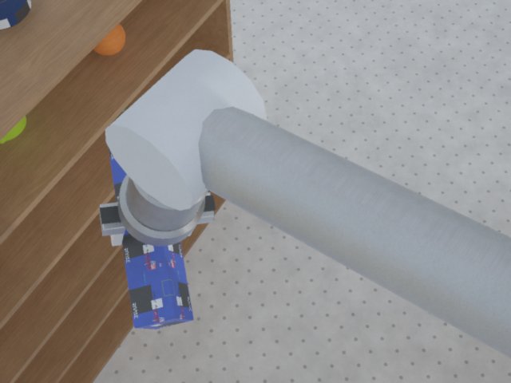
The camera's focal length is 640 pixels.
Compute the depth of the spot at (420, 162) in camera coordinates. Round it.
170 cm.

What distance is the spot at (503, 345) from the camera at? Round it.
31 cm.

How far does the spot at (311, 251) lie from the point of view of this shot? Round it.
156 cm.

what depth is the spot at (166, 164) at
Round it.
38 cm.

